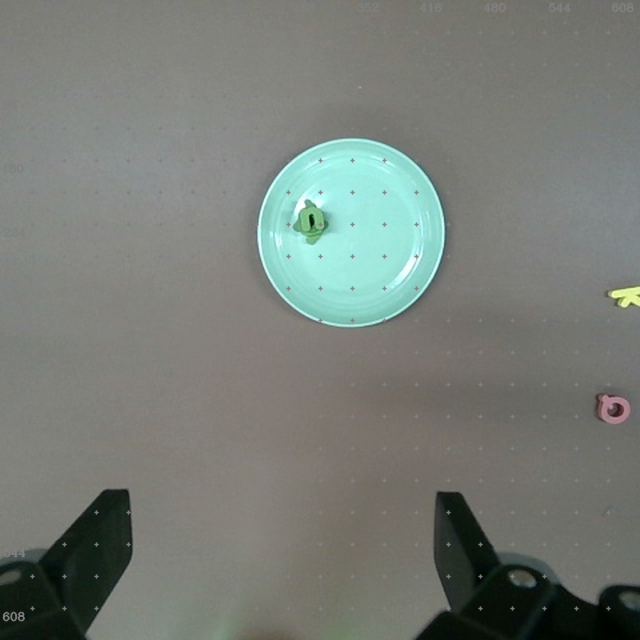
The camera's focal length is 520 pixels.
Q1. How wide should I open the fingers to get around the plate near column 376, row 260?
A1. Roughly 20.1 cm

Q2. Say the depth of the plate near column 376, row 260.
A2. Roughly 57.8 cm

